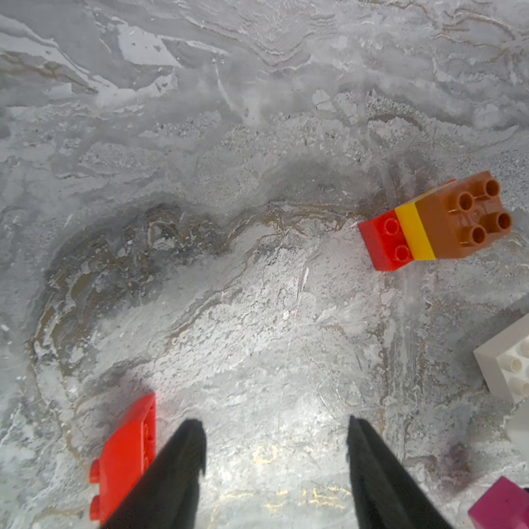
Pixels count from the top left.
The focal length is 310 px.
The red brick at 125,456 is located 89 mm from the end effector's fingertips.
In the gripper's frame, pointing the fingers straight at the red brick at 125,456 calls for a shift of 69 mm left and 50 mm down.
